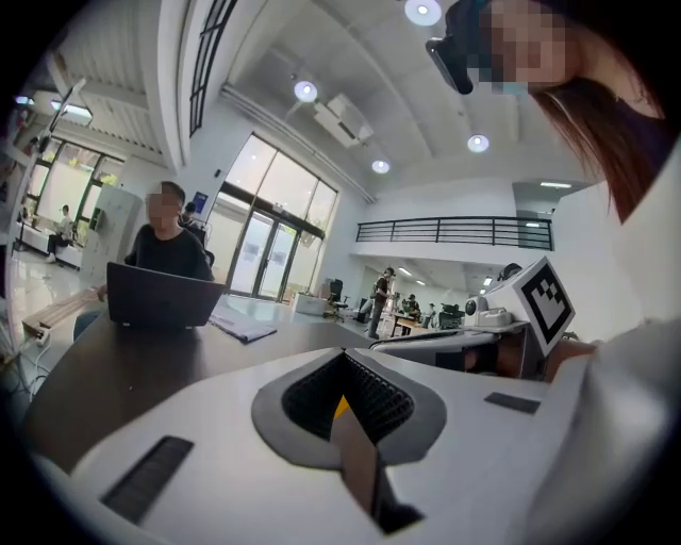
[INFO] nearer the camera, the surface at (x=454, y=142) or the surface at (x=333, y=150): the surface at (x=454, y=142)
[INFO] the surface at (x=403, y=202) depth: 16.3 feet
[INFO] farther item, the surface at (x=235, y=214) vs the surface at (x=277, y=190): the surface at (x=277, y=190)
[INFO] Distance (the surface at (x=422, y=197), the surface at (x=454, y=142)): 6.5 feet
